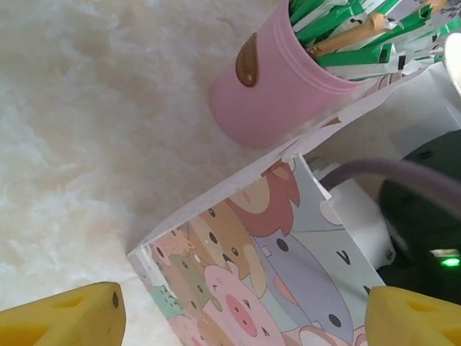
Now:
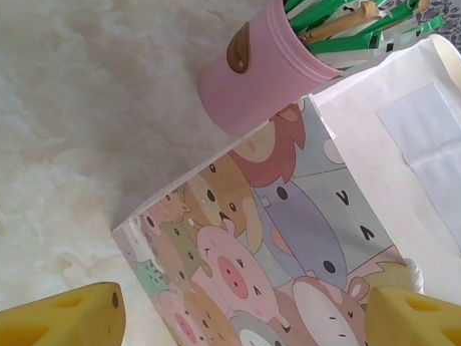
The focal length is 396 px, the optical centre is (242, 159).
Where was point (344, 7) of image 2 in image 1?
[351, 19]
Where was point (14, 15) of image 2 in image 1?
[22, 42]
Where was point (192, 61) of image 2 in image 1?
[203, 73]
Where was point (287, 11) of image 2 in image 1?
[293, 24]
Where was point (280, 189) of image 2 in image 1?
[280, 240]
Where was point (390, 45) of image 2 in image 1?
[402, 58]
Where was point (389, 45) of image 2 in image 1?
[401, 58]
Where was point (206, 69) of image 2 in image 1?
[217, 81]
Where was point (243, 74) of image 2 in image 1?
[252, 88]
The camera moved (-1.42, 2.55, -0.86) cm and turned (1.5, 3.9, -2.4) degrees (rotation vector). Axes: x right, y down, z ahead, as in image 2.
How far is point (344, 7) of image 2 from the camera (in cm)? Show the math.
Same point in image 1: (351, 19)
Lens distortion: small
With the camera's turn undone = (351, 19) rotated by (-1.5, -3.9, 2.4) degrees = (327, 37)
Shift in y = 37 - 7 = 30 px
Pixels from centre = 37 - 159 = -122 px
Depth = (focal length * move down - pixels from centre * move ahead) / shift = (396 * 2.55 - (-122) * (-0.86)) / 30 = (1009.8 - 104.92) / 30 = 904.88 / 30 = 30.2 cm
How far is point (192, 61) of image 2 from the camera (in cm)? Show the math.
Same point in image 1: (203, 73)
Lens distortion: small
With the camera's turn undone = (203, 73) rotated by (-1.5, -3.9, 2.4) degrees = (179, 81)
Shift in y = 81 - 61 = 20 px
Pixels from centre = 81 - 159 = -78 px
Depth = (focal length * move down - pixels from centre * move ahead) / shift = (396 * 2.55 - (-78) * (-0.86)) / 20 = (1009.8 - 67.08) / 20 = 942.72 / 20 = 47.1 cm
